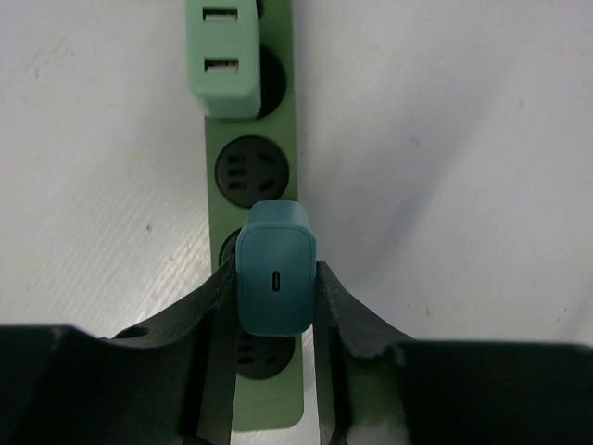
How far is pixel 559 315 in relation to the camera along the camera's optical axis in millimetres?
235

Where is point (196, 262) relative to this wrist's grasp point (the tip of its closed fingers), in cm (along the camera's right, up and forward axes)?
(-5.3, -0.5, 6.9)

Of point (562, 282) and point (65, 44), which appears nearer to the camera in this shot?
point (65, 44)

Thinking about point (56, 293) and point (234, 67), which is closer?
point (234, 67)

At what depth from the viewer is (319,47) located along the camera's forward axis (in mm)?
222

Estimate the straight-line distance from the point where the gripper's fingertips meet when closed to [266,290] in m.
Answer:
0.023

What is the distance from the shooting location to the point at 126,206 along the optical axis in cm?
21.5

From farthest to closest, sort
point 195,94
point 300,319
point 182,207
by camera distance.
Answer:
point 182,207 → point 195,94 → point 300,319

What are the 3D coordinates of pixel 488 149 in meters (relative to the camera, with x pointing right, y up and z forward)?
(0.124, 0.048, 0.230)

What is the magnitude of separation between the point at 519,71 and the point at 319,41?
131mm

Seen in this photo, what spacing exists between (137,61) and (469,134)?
209mm

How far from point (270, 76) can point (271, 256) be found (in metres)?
0.117

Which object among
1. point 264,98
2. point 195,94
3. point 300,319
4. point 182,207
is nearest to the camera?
point 300,319

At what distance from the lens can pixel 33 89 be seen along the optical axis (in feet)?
0.689

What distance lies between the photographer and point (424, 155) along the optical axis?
8.95 inches

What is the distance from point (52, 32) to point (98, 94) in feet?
0.144

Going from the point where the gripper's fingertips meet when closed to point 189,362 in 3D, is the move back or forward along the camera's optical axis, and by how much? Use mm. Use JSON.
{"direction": "back", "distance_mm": 82}

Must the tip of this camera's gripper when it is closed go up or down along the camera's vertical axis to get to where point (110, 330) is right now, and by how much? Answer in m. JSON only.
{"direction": "down", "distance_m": 0.045}

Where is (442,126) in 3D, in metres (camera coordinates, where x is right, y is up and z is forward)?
(0.093, 0.062, 0.228)

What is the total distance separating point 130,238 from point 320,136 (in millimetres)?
130

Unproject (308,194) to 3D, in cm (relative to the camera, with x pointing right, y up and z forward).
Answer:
(0.8, 1.9, 22.2)

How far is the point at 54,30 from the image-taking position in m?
0.211

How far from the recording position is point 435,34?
0.745 feet

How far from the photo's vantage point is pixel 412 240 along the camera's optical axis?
0.227 meters

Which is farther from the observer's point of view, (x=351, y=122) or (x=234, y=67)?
(x=351, y=122)

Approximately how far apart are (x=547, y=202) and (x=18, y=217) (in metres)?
0.327

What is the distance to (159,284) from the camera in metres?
0.216
